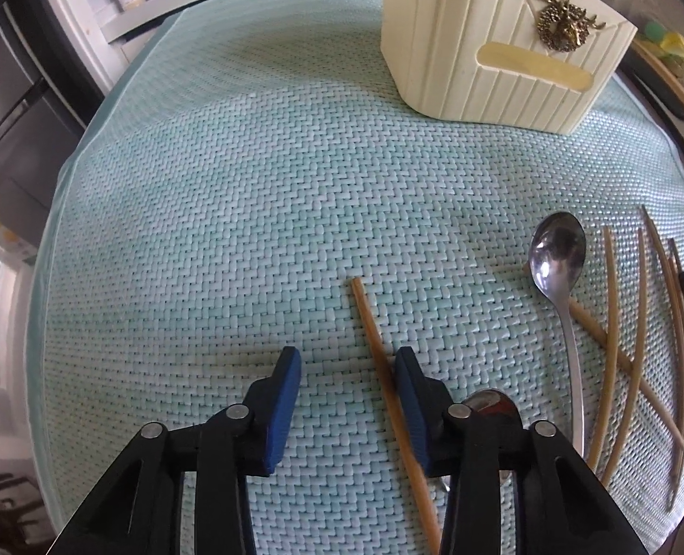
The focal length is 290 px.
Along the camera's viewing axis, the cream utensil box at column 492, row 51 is 11cm out.
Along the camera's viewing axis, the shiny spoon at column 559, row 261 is 11cm out.
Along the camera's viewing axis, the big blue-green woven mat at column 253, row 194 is 16cm out.
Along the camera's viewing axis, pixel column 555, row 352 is 12cm out.
